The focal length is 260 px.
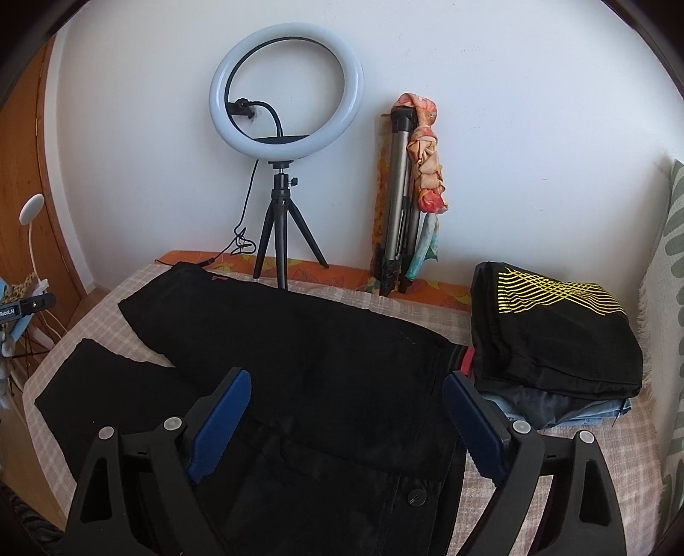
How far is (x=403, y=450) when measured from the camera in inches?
8.75

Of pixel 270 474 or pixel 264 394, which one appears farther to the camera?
pixel 264 394

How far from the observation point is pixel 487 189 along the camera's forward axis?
0.36 metres

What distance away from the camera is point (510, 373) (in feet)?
0.73

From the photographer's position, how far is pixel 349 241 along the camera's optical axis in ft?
1.62

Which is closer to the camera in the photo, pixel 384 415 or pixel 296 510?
pixel 296 510

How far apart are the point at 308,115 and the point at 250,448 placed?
482 mm

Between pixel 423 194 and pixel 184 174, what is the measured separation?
0.55m

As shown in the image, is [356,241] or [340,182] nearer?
[340,182]

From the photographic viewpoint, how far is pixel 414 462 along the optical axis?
210 mm

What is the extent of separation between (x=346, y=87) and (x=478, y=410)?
413 millimetres

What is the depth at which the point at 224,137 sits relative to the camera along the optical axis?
0.34 metres

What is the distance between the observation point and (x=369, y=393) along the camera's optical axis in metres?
0.28

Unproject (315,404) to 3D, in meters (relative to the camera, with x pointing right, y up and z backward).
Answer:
(-0.032, -0.117, -0.271)

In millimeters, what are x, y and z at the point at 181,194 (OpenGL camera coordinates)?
(-421, 263, -549)

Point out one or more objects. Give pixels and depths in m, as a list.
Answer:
- small tripod (282, 180): 0.392 m
- pants (299, 342): 0.345 m
- scarf (431, 200): 0.339 m
- button (416, 497): 0.182 m

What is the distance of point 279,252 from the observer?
1.387 feet

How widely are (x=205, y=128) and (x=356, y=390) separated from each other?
0.58 m
